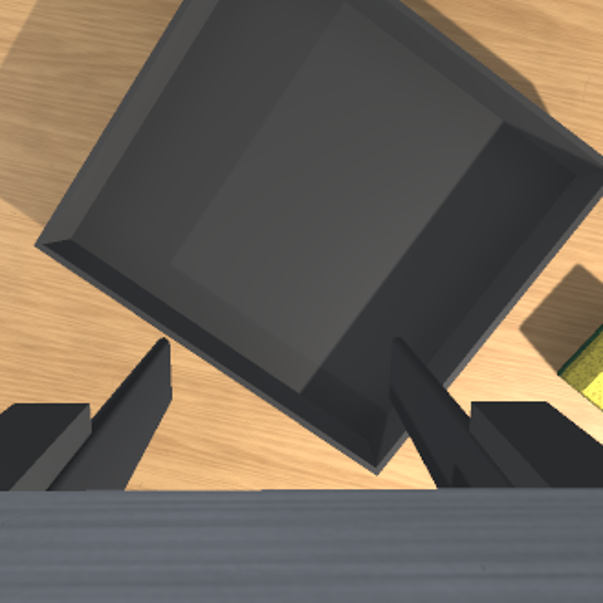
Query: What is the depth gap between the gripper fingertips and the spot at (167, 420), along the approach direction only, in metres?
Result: 0.262 m
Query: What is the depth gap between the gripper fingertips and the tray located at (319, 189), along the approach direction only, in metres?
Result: 0.255 m
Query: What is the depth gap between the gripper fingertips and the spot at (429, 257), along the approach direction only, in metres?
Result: 0.252 m
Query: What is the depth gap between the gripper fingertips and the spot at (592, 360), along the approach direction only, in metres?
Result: 0.226 m
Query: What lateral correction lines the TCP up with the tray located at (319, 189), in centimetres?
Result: 3.1 cm right
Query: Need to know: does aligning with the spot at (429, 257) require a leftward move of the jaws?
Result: No
